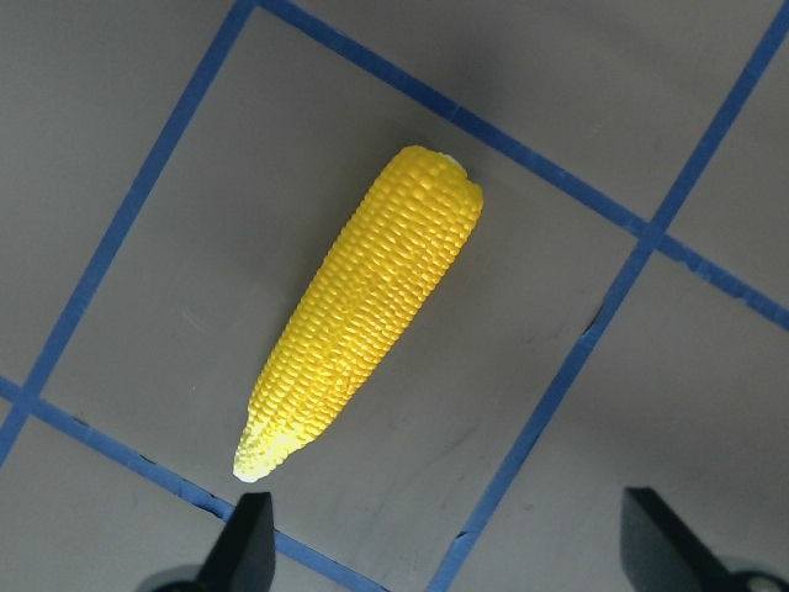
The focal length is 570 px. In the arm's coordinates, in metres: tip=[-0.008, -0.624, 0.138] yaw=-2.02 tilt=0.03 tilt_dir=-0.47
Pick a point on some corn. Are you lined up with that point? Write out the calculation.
Corn: at (403, 237)
Spot straight below the gripper: (421, 385)
Gap right in the image ≈ -0.010 m
Gap up in the image ≈ 0.076 m
Image right, in the arm's axes = (cos(yaw), sin(yaw)) = (cos(-2.02), sin(-2.02)) = (-0.434, -0.901)
Image up, in the arm's axes = (-sin(yaw), cos(yaw)) = (0.901, -0.434)
Move = gap right × image right + gap up × image up = -0.010 × (-0.434, -0.901) + 0.076 × (0.901, -0.434) = (0.073, -0.024) m
New position = tip + move = (-0.008, -0.624) + (0.073, -0.024) = (0.065, -0.648) m
Length of the move = √(0.073² + (-0.024)²) = 0.077 m
Lined up (within 0.02 m)? 0.077 ≥ 0.02, so no
